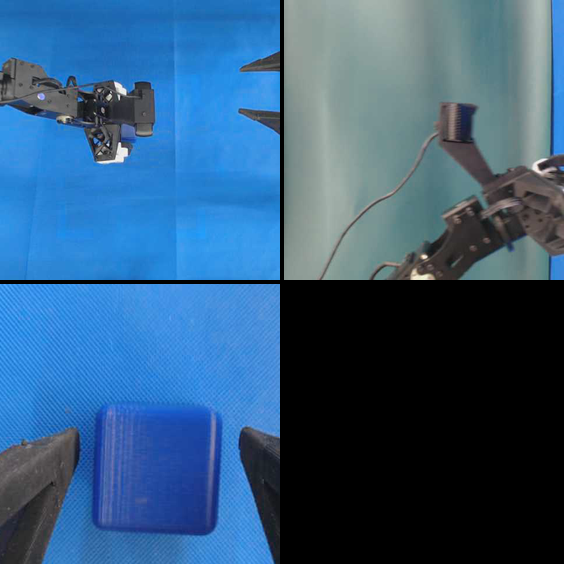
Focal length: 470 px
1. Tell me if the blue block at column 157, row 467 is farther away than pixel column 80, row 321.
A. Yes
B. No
B
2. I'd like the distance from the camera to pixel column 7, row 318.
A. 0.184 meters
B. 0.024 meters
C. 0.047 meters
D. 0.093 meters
A
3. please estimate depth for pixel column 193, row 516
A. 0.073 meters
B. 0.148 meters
B
